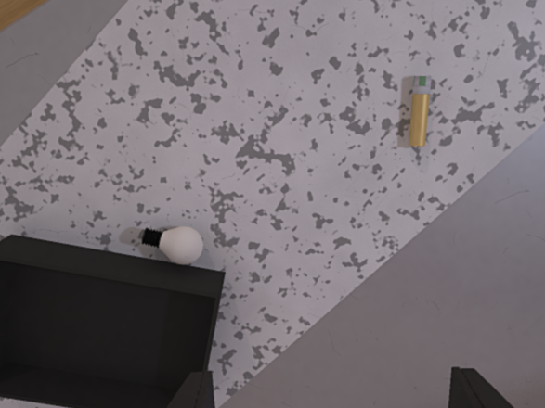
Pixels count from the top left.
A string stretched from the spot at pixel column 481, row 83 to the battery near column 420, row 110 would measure 0.046 meters.
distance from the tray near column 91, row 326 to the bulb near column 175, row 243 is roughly 0.101 meters
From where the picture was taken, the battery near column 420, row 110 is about 0.306 meters away.
